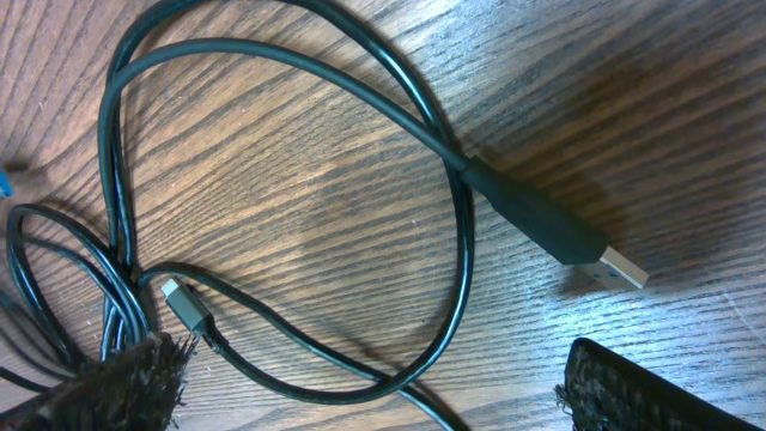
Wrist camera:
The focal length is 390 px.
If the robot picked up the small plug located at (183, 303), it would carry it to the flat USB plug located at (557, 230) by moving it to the right in the frame.
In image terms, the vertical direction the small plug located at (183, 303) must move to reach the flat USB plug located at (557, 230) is up.
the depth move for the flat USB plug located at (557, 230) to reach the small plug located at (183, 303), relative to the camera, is farther
